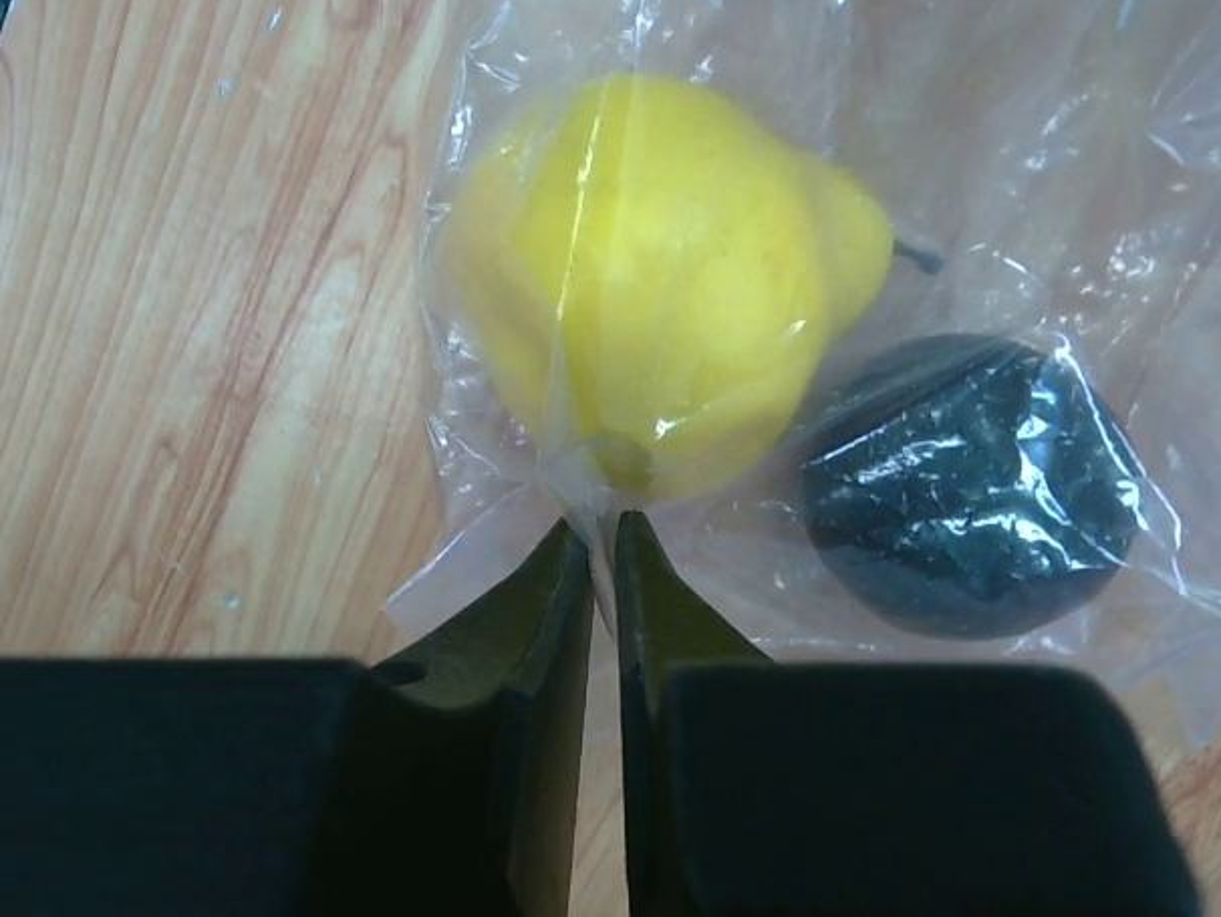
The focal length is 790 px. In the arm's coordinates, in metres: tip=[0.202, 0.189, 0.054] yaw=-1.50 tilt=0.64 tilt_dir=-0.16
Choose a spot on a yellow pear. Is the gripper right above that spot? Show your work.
Yellow pear: at (659, 267)
Where the gripper would land: (581, 467)
Error right in the image ≈ 0.011 m
Error up in the image ≈ 0.049 m
Image right, in the arm's axes = (cos(yaw), sin(yaw)) = (cos(-1.50), sin(-1.50)) = (0.071, -0.997)
Image up, in the arm's axes = (-sin(yaw), cos(yaw)) = (0.997, 0.071)
Move = error right × image right + error up × image up = 0.011 × (0.071, -0.997) + 0.049 × (0.997, 0.071) = (0.050, -0.007) m
Goal = tip + move = (0.202, 0.189) + (0.050, -0.007) = (0.252, 0.182) m
Distance to move = √(0.050² + (-0.007)²) = 0.050 m
Lined up (within 0.02 m)? 0.050 ≥ 0.02, so no
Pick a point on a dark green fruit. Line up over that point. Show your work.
Dark green fruit: at (974, 478)
Where the gripper would land: (581, 467)
Error right in the image ≈ 0.092 m
Error up in the image ≈ -0.002 m
Image right, in the arm's axes = (cos(yaw), sin(yaw)) = (cos(-1.50), sin(-1.50)) = (0.071, -0.997)
Image up, in the arm's axes = (-sin(yaw), cos(yaw)) = (0.997, 0.071)
Move = error right × image right + error up × image up = 0.092 × (0.071, -0.997) + (-0.002) × (0.997, 0.071) = (0.005, -0.092) m
Goal = tip + move = (0.202, 0.189) + (0.005, -0.092) = (0.207, 0.097) m
Distance to move = √(0.005² + (-0.092)²) = 0.092 m
Lined up to begin with (within 0.02 m)? 0.092 ≥ 0.02, so no
